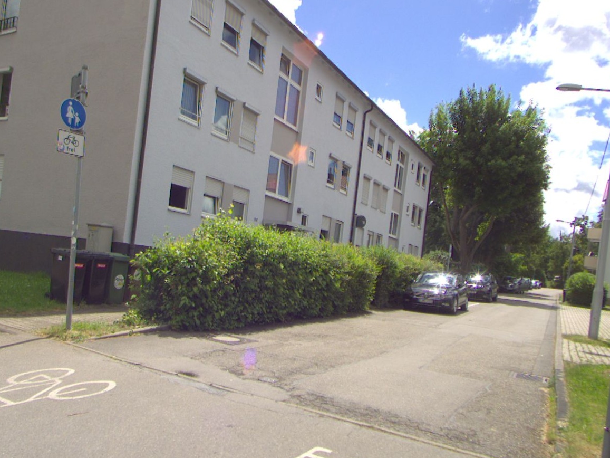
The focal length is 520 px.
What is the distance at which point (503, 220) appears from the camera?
4973 centimetres

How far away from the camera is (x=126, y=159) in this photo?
13020 millimetres

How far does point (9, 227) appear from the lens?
49.5 feet

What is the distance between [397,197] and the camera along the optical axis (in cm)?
3272

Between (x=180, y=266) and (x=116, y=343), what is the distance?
2117 millimetres

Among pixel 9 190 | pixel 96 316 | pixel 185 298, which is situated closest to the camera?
pixel 185 298

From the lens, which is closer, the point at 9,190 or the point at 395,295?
the point at 9,190

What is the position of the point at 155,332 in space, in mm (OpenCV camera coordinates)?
(-2401, 1591, 8057)

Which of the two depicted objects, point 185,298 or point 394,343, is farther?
point 394,343

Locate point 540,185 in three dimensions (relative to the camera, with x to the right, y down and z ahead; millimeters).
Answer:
(16907, -2929, 39908)

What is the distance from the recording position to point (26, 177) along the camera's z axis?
1487cm

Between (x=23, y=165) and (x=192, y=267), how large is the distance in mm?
9476

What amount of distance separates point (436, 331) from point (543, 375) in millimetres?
4680

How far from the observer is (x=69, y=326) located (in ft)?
23.1

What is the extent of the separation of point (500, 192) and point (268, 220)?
25.5m

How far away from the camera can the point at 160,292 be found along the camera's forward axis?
30.4 ft

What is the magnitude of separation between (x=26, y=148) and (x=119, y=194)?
4.31 m

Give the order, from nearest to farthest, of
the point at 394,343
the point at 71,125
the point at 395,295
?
the point at 71,125, the point at 394,343, the point at 395,295

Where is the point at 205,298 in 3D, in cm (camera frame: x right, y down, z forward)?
(-174, 117, 892)

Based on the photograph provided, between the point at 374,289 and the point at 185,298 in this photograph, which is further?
the point at 374,289

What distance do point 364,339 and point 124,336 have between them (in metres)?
4.97

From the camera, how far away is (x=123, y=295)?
35.9ft

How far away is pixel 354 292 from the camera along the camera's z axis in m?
15.8
